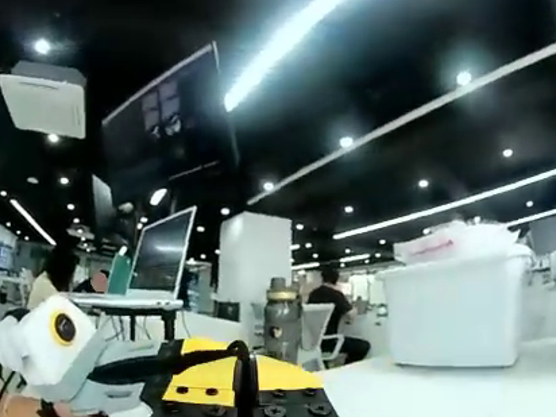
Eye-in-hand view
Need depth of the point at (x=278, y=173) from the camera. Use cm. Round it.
Roughly 419 cm from the viewpoint.
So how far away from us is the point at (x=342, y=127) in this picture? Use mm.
The depth is 3224 mm.
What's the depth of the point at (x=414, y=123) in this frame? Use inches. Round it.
The depth is 121 in.
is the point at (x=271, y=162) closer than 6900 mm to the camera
yep
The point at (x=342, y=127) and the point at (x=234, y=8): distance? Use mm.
My estimate is 1919 mm.
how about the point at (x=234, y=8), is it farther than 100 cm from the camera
yep
